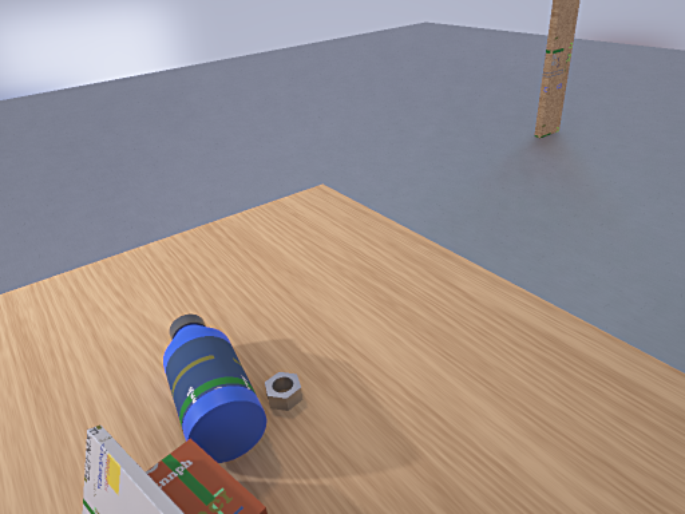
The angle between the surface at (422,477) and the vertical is 90°.
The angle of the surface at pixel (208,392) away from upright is 79°.
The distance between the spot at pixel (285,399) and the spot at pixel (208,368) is 6 centimeters.
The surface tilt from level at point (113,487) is 69°.
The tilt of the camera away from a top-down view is 59°.
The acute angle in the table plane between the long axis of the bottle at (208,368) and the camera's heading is 25°.
